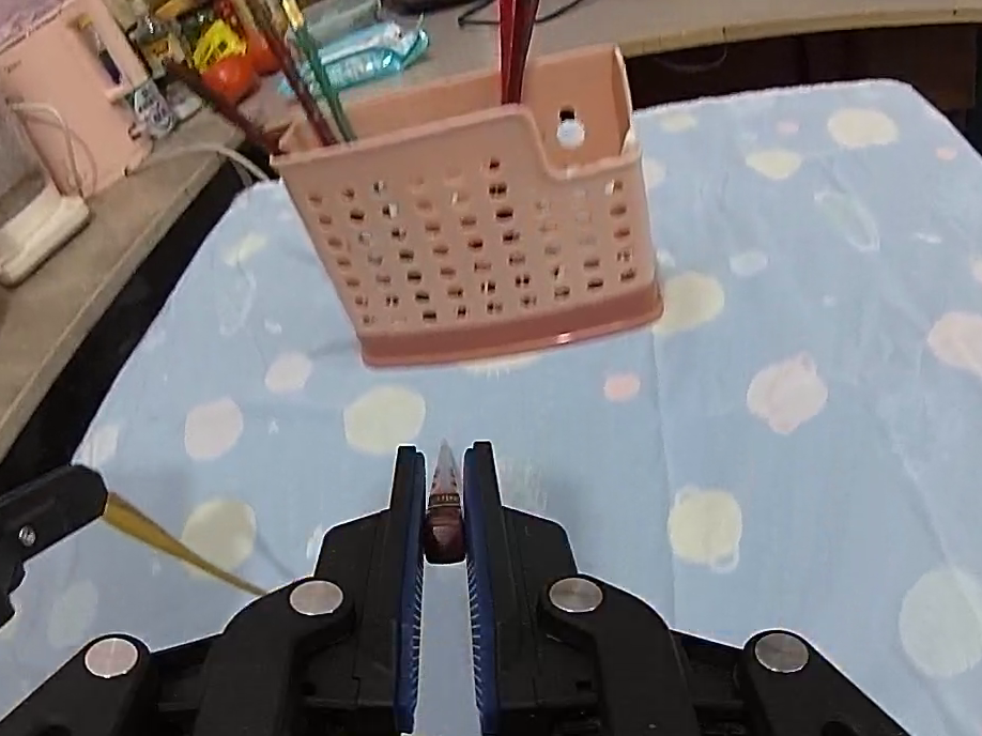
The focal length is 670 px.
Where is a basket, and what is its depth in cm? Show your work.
Location: (469, 229)
Edge pixels: (317, 250), (643, 180)
Apparent size = √((643 - 317)² + (250 - 180)²) = 333 px
Real size ≈ 17.8 cm
Depth = focal length × real size / apparent size = 670 × 17.8 / 333 = 35.8 cm
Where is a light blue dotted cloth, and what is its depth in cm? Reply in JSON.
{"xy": [878, 432], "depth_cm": 25.6}
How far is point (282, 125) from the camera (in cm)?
79.8
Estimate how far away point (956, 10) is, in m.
0.506
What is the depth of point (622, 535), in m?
0.271
